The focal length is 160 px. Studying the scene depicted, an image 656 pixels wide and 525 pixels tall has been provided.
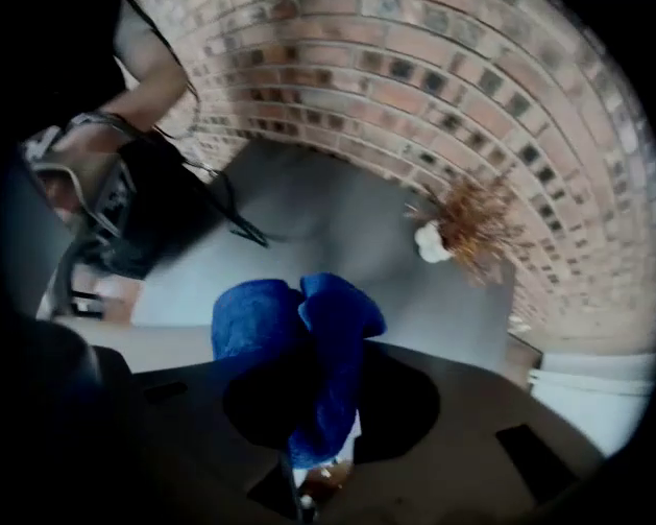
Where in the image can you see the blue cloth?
[298,320]

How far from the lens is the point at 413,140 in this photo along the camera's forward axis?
0.980 feet

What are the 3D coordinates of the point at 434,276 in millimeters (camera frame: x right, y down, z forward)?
(291, 38, 381)

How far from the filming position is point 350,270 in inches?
14.62

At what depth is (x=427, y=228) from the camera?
0.342 metres

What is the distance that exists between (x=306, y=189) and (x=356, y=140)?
19.5 centimetres

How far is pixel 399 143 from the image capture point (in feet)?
1.052

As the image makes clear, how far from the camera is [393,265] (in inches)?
14.95

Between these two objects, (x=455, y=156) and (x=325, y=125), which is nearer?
(x=455, y=156)

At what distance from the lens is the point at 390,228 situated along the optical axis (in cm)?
40.0

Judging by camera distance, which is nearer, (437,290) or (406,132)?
(406,132)

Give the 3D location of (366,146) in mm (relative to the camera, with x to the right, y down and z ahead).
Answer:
(105, -318, 366)

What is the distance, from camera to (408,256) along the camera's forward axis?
0.387 metres

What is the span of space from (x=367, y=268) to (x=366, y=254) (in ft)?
0.120

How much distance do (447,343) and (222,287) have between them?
617 mm

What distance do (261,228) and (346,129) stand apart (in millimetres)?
345

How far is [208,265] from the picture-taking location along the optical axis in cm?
35.2
